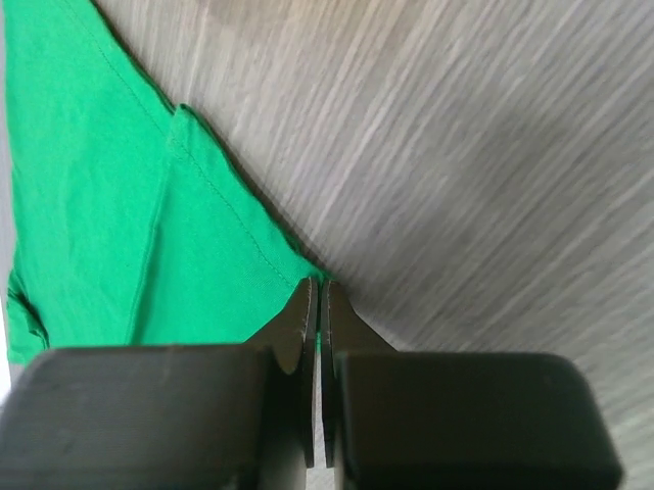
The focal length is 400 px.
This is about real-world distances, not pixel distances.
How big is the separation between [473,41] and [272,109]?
0.076 m

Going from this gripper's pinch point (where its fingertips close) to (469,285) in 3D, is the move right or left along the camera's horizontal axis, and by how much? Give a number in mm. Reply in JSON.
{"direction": "right", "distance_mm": 44}

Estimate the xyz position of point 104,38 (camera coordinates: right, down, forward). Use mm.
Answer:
(-118, -108, 208)

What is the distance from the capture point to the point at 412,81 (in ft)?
0.372

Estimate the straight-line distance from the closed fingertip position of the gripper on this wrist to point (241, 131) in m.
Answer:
0.074

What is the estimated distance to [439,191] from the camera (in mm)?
116

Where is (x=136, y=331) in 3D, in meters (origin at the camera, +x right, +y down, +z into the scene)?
(-0.134, 0.060, 0.276)

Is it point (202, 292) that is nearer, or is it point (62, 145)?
point (202, 292)

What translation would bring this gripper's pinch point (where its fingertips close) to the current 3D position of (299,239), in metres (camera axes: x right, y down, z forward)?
(-0.008, -0.020, 0.008)

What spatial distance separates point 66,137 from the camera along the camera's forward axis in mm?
274

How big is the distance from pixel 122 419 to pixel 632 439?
0.121 m

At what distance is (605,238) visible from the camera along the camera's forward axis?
93 mm

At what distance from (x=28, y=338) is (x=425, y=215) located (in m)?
0.549

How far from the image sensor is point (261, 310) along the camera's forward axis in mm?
180

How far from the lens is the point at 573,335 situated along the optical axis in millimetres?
102

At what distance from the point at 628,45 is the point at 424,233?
0.064 metres

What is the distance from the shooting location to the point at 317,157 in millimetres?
142

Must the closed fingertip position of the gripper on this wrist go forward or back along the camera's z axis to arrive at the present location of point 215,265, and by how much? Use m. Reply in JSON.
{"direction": "forward", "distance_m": 0.046}

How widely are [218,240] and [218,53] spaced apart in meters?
0.081

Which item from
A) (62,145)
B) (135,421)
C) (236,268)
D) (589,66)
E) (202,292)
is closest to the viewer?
(135,421)

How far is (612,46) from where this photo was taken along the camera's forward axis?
84 mm

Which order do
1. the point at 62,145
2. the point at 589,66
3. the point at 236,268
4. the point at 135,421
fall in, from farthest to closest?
the point at 62,145, the point at 236,268, the point at 589,66, the point at 135,421

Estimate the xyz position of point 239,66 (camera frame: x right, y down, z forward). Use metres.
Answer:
(-0.035, -0.070, 0.156)

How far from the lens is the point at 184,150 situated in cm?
18.6

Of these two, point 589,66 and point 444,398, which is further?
point 589,66

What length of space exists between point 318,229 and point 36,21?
0.257 meters
